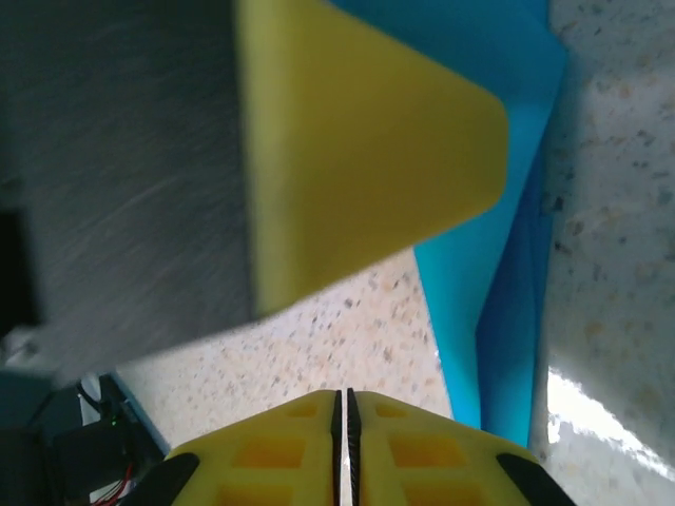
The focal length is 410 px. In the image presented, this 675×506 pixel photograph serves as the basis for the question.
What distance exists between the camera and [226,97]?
4.2 cm

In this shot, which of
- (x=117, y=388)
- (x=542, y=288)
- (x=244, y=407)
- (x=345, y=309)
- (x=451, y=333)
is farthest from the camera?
(x=117, y=388)

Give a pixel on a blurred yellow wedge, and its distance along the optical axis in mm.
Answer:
[359, 158], 46 mm

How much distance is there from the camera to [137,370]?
392mm

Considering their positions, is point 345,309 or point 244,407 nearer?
point 345,309

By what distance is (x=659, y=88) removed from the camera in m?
0.079

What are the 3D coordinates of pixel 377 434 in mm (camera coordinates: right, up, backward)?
(6, -29, -68)

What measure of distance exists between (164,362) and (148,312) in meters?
0.310

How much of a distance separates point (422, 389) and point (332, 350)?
0.044 meters

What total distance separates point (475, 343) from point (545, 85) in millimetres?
67

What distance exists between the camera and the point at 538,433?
0.106 meters

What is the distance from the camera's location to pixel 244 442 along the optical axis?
0.221 ft

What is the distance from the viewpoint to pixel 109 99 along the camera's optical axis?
0.045 meters

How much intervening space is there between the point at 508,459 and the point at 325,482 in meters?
0.027

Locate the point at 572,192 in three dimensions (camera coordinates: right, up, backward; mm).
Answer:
(53, 15, -93)

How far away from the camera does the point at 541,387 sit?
104 mm

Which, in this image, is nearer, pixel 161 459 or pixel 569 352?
pixel 569 352

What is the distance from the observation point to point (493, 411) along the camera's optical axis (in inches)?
4.47
